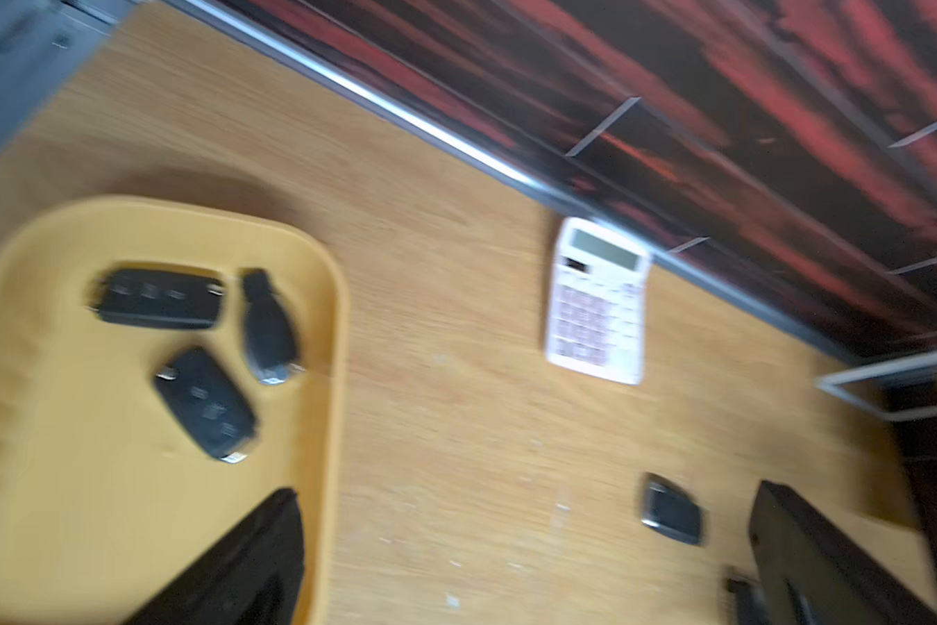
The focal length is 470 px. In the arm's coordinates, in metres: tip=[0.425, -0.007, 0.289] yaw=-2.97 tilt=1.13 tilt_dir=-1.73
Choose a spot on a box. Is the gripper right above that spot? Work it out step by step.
Box: at (48, 462)
Going straight down, the gripper lands at: (272, 540)
Gap right in the picture: about -0.122 m
Gap up in the picture: about 0.033 m
Picture right, in the arm's axes = (cos(yaw), sin(yaw)) = (cos(-2.97), sin(-2.97)) = (-0.985, -0.171)
Picture up, in the arm's axes = (-sin(yaw), cos(yaw)) = (0.171, -0.985)
Move = gap right * picture right + gap up * picture up = -0.122 * (-0.985, -0.171) + 0.033 * (0.171, -0.985) = (0.126, -0.012) m
Target = tip + move = (0.425, -0.007) + (0.126, -0.012) = (0.551, -0.019) m
Length of the move = sqrt(0.126^2 + (-0.012)^2) = 0.127 m
Lined up (within 0.02 m)? 0.127 >= 0.02, so no
